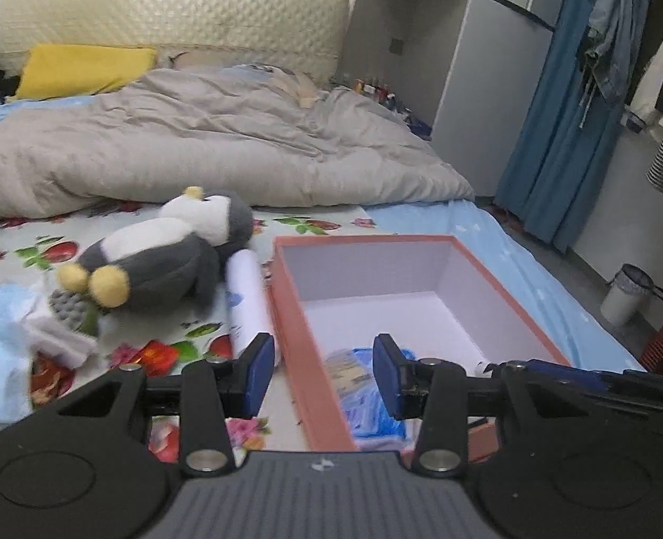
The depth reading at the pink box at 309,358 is 15.8 inches.
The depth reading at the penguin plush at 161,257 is 18.1 inches.
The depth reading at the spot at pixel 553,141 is 82.8 inches.
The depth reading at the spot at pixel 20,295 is 14.8 inches.
